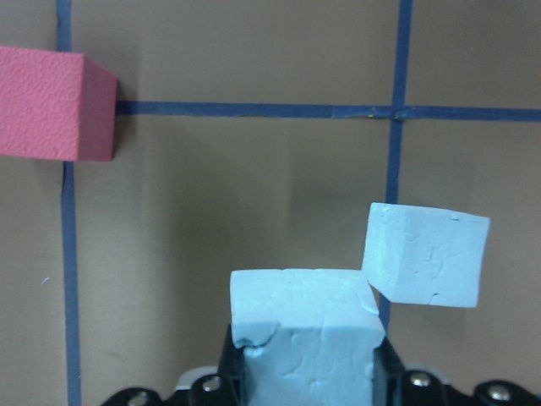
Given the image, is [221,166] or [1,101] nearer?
[1,101]

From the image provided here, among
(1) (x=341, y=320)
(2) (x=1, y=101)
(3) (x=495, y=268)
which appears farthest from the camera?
(3) (x=495, y=268)

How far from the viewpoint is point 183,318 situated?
0.30m

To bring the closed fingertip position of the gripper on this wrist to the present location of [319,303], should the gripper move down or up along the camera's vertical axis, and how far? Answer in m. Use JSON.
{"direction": "up", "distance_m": 0.019}

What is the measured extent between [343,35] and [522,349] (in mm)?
296

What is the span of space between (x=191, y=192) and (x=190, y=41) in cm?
10.9

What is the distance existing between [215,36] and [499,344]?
0.33 meters

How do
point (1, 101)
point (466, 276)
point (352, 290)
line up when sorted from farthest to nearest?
point (466, 276) → point (1, 101) → point (352, 290)

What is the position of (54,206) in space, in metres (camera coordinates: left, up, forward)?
(0.159, -0.002, 0.286)

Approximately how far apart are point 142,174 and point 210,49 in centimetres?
10.4

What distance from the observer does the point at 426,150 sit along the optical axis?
0.997ft

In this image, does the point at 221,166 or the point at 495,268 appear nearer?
the point at 221,166

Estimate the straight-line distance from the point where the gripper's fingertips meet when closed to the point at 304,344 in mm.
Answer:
23

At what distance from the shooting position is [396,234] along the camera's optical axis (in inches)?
10.09

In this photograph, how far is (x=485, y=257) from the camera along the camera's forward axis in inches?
12.48

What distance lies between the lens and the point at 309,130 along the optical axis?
0.969 feet

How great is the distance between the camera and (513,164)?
1.019 ft

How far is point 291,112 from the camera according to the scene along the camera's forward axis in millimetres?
293

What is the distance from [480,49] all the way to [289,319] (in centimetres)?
27.2

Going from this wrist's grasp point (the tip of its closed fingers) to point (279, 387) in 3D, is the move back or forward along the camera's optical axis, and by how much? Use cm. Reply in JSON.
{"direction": "back", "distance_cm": 5.1}

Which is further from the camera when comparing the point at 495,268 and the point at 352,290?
the point at 495,268

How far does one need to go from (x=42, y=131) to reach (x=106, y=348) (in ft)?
0.56

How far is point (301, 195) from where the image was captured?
0.984 feet

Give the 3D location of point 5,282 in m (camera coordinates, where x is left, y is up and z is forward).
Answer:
(0.197, -0.057, 0.289)

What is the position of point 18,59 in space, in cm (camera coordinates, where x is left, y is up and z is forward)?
(14.2, 8.1, 21.8)

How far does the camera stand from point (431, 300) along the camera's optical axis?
25.5 cm

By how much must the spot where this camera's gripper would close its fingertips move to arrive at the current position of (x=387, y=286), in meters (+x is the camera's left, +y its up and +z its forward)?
(-0.064, 0.003, 0.100)
